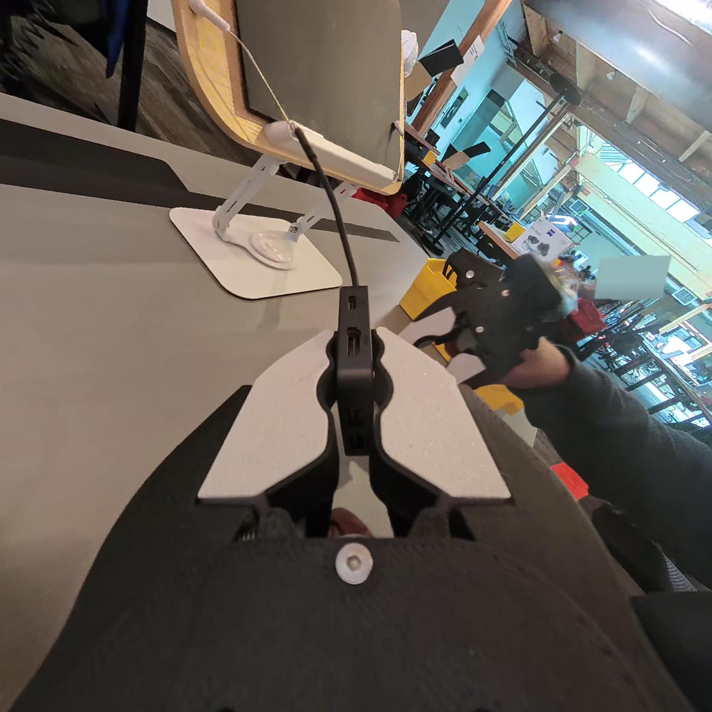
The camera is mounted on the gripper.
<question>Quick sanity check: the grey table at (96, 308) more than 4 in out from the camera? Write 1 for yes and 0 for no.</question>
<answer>1</answer>
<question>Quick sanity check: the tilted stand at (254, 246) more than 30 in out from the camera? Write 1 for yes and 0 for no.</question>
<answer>0</answer>
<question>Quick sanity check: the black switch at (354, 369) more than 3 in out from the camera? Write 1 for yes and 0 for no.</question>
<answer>1</answer>
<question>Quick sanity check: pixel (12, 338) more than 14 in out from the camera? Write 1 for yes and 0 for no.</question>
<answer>0</answer>
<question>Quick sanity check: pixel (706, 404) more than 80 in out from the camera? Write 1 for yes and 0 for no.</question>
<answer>1</answer>
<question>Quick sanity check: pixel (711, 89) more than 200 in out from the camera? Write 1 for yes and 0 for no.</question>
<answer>0</answer>
